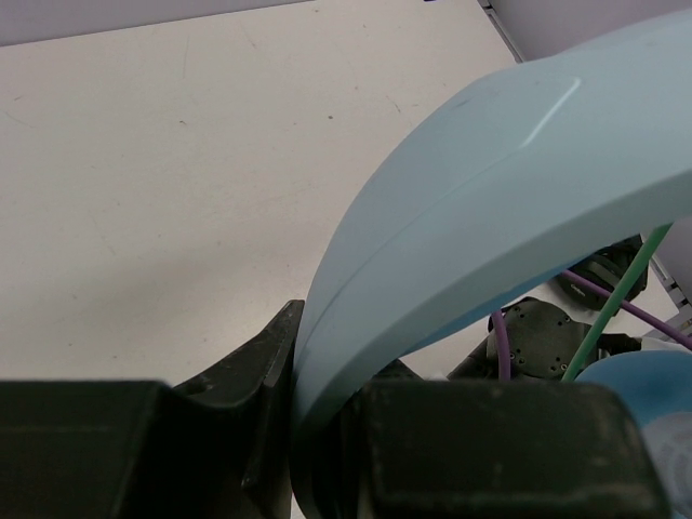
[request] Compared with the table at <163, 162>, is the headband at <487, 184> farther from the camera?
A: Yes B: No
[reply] B
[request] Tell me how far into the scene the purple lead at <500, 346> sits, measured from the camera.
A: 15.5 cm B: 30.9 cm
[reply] B
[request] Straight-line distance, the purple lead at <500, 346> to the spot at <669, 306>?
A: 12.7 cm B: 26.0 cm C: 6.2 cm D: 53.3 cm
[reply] D
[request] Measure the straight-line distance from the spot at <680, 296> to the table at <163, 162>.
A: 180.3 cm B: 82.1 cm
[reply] B
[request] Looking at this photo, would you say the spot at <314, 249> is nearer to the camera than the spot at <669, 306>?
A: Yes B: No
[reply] A
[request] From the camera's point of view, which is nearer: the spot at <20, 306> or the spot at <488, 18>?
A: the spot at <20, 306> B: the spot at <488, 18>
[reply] A
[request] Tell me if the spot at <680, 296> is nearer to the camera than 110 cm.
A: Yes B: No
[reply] A
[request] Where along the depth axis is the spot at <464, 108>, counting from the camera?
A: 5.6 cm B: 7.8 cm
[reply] B
